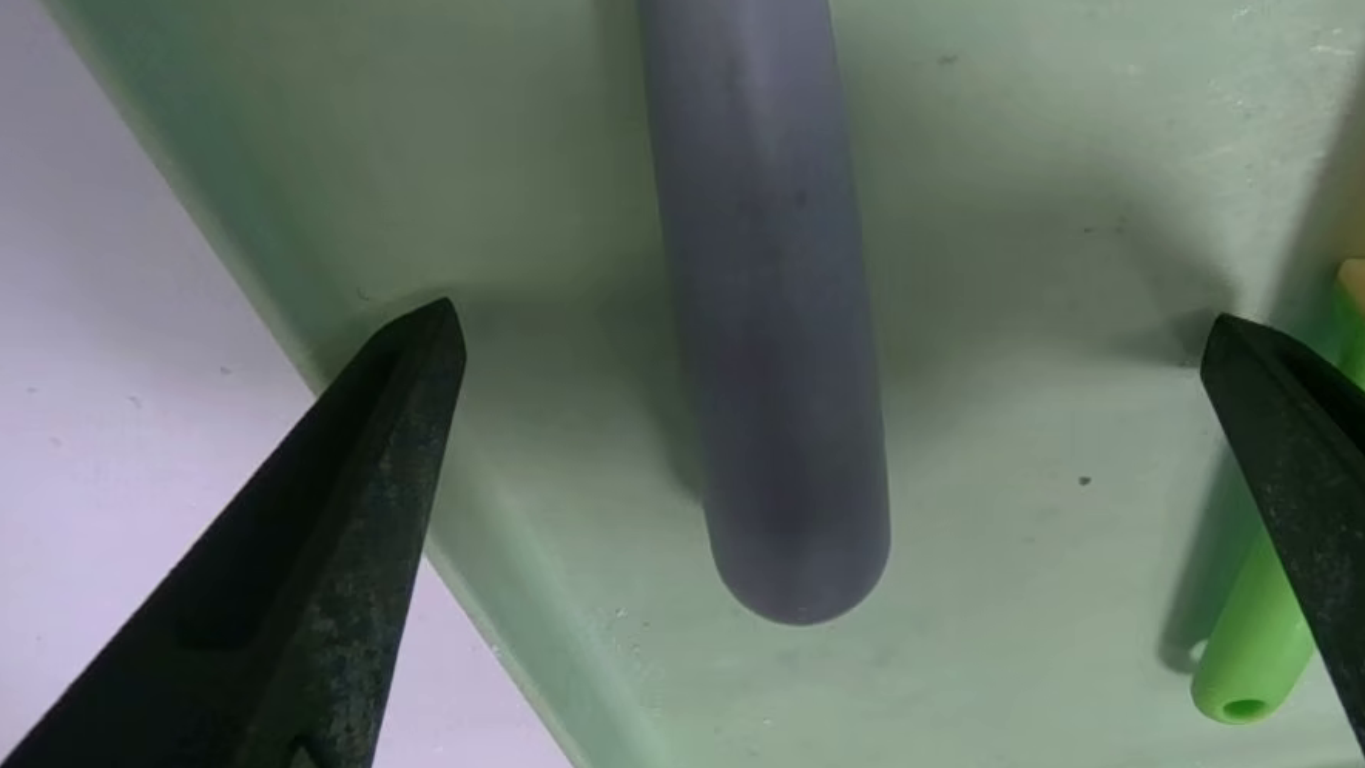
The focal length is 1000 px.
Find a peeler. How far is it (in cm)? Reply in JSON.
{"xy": [765, 281], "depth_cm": 10.6}
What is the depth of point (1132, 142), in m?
0.114
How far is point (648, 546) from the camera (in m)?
0.151
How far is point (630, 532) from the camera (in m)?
0.150
